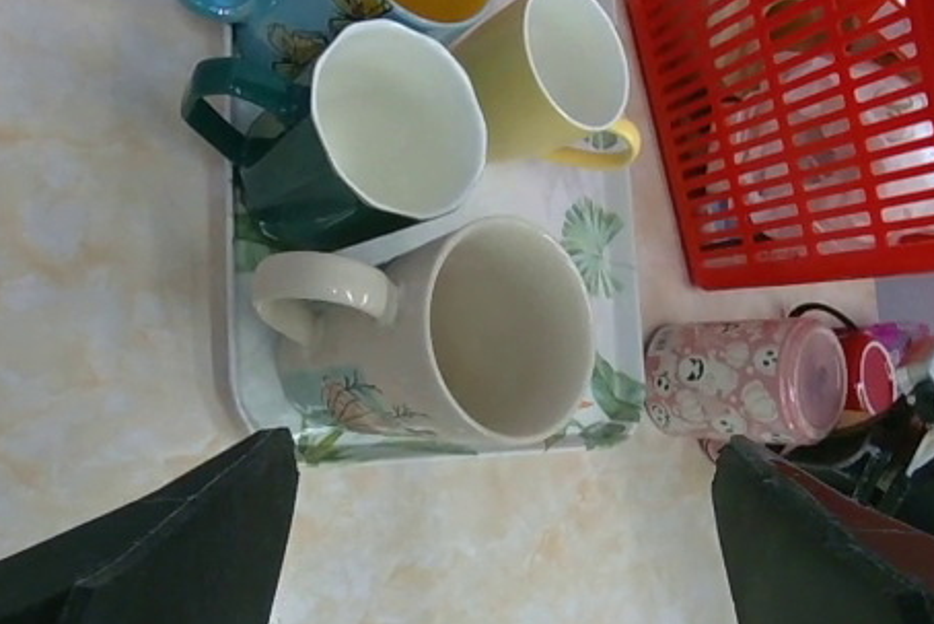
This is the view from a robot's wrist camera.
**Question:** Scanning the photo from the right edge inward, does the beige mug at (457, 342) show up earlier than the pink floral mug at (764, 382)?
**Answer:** No.

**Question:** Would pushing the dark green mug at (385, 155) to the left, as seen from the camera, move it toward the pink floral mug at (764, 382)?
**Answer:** No.

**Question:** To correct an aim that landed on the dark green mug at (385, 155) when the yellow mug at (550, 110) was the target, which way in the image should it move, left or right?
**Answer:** Right.

